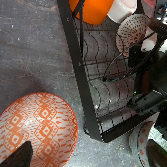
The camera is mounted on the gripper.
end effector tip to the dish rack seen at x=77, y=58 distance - 17.9cm
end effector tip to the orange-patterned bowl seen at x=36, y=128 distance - 15.2cm
